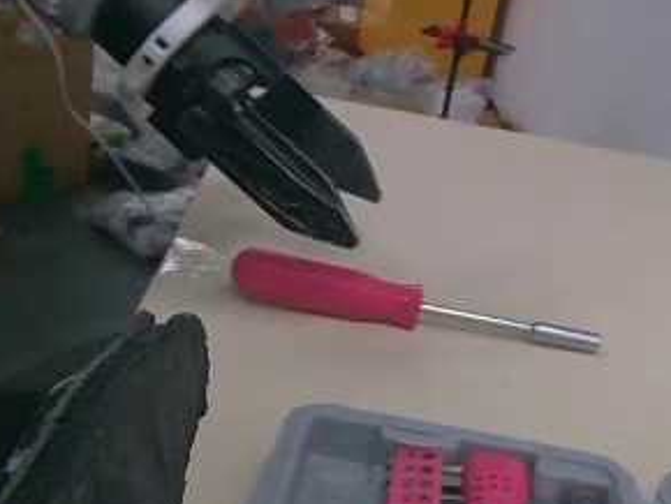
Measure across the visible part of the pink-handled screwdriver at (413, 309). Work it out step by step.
Physical size ≈ 17.1 cm
Edge pixels: (231, 269), (597, 350)
Size in pixels = √((597 − 231)² + (350 − 269)²) = 375 px
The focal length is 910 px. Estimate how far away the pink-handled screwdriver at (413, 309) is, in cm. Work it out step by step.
Distance from the camera = focal length × physical size / size in pixels = 910 × 17.1 / 375 = 41.5 cm
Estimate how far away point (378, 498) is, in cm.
28.1
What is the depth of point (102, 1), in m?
0.37
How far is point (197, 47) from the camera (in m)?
0.37
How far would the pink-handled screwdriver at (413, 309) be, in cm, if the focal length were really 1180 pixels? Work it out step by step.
Distance from the camera = focal length × physical size / size in pixels = 1180 × 17.1 / 375 = 53.8 cm
